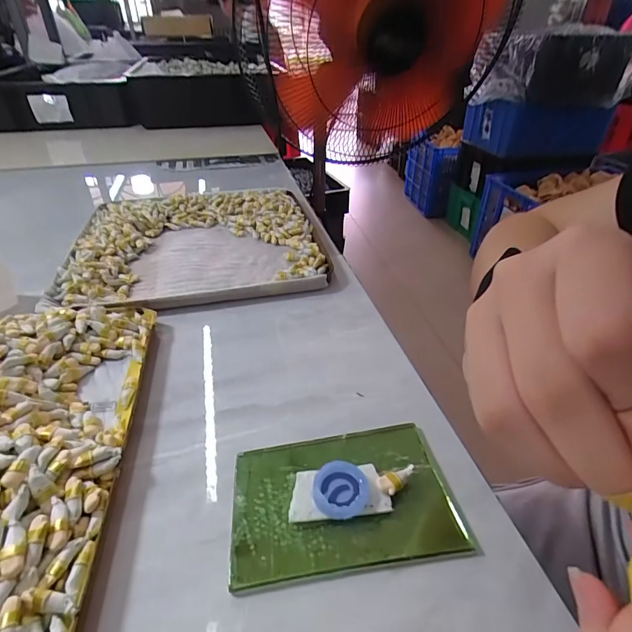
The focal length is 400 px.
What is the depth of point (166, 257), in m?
0.39
